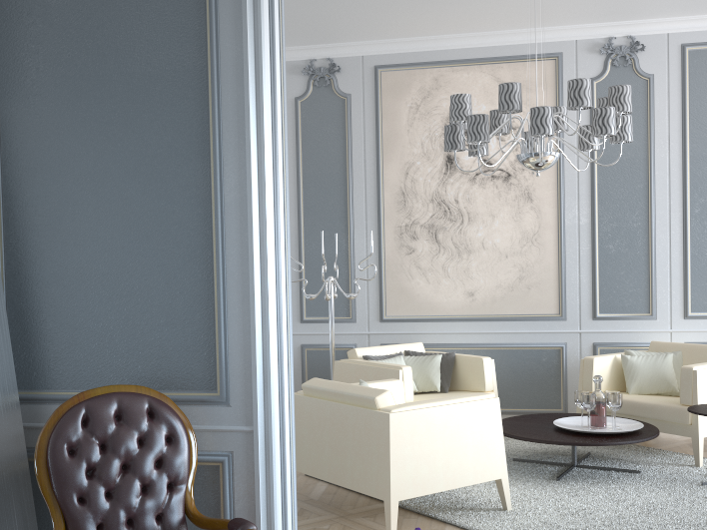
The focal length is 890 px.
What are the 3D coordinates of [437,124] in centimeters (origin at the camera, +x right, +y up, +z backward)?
(59, 99, -636)

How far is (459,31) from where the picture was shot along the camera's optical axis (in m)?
6.19

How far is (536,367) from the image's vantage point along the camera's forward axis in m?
6.28

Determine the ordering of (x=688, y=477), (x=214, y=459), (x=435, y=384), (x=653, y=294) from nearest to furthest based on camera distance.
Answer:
1. (x=214, y=459)
2. (x=688, y=477)
3. (x=435, y=384)
4. (x=653, y=294)

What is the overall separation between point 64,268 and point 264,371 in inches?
30.0

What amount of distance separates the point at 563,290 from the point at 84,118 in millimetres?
4137

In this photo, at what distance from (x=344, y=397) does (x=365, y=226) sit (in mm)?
2557

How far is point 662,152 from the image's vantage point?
6.15 m

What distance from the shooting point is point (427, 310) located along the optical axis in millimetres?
6384

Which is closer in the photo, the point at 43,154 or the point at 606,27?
the point at 43,154

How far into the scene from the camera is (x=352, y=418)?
157 inches

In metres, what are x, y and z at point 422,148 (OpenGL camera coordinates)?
(0.49, 0.83, -6.38)

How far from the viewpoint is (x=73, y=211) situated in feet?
9.53

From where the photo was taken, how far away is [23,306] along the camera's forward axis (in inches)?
116

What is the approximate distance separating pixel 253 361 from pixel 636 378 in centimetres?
346

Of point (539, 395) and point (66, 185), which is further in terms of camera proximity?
point (539, 395)

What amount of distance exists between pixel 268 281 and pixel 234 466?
61 centimetres

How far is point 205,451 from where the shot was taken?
2854 mm

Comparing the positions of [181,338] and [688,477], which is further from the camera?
[688,477]

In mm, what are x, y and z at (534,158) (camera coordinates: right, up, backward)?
(964, 569, -4833)

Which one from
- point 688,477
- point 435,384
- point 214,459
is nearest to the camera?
point 214,459

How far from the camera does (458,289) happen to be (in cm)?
635

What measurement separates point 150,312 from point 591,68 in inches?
170
